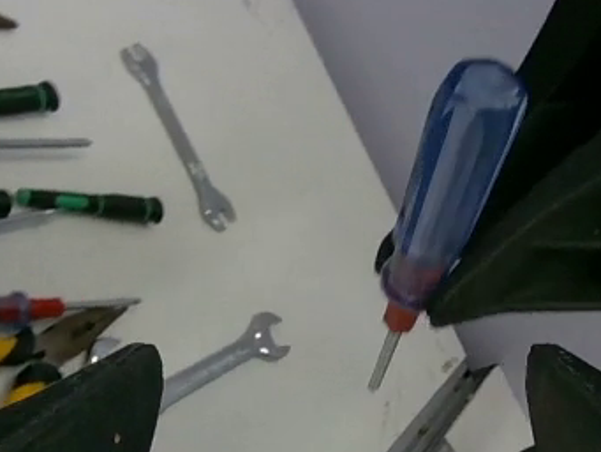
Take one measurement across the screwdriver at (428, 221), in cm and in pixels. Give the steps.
Real size ≈ 1.8 cm
Edge pixels: (401, 209), (467, 239)
Size in the image = √((467 − 401)² + (239 − 209)²) = 72 px
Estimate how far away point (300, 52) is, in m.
0.796
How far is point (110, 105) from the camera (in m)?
0.499
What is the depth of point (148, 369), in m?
0.146
